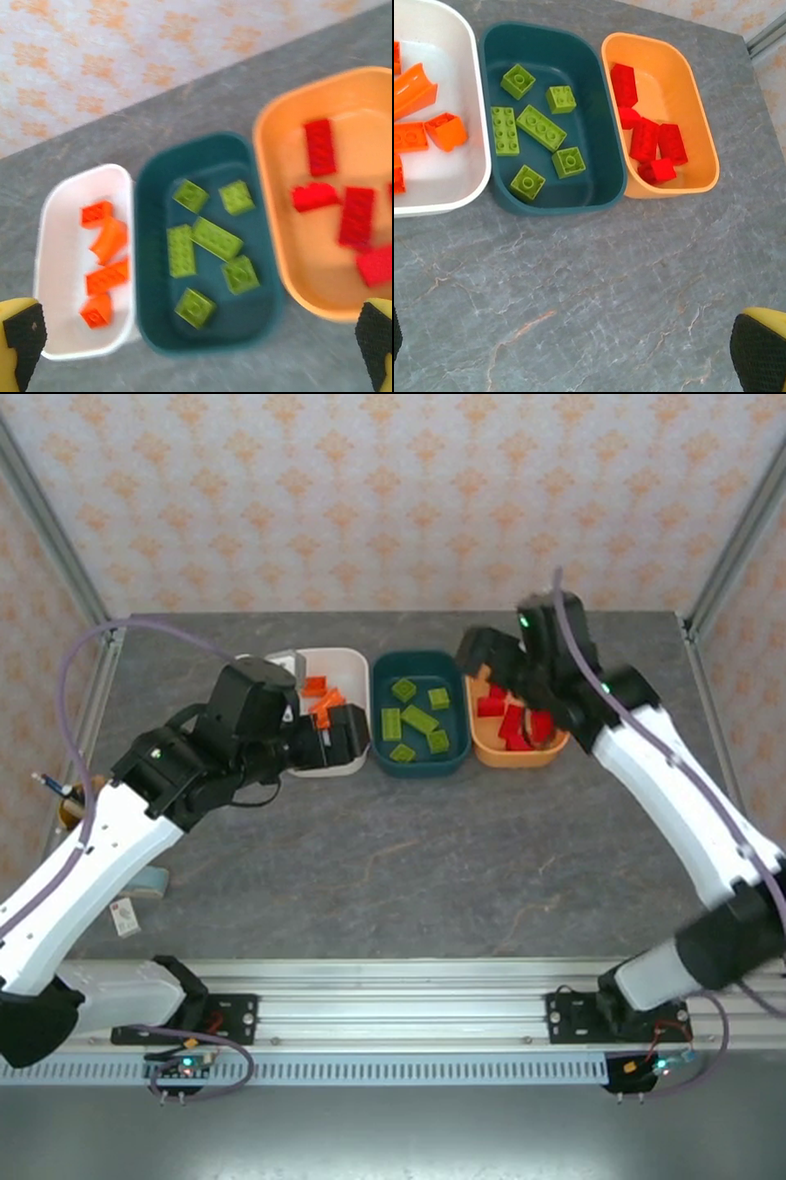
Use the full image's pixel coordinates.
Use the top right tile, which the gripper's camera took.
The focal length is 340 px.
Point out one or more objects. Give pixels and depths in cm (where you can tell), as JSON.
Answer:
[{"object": "dark teal bin", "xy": [547, 204]}, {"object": "orange bin", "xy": [696, 126], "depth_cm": 53.2}]

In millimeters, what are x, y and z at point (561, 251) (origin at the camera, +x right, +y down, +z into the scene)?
(-35, 68, 420)

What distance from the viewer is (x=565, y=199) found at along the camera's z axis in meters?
0.440

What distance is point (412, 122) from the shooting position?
1.181ft

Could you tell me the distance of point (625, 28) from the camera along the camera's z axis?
0.608 metres

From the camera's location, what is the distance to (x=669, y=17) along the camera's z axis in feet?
2.226

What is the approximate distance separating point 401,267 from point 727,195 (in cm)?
50.3

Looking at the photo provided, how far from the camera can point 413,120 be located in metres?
0.377

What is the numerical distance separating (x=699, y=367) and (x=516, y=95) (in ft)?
1.420

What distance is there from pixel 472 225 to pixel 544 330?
0.468 ft

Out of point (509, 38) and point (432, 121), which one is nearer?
point (432, 121)

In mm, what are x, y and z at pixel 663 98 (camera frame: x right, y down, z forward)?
(121, -162, 580)

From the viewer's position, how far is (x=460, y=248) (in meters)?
0.364

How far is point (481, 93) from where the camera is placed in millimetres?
358

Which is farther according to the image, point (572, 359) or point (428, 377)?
point (572, 359)

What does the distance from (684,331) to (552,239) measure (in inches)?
8.77

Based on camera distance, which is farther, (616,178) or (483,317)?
(616,178)

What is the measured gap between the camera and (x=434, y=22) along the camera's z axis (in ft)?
1.258
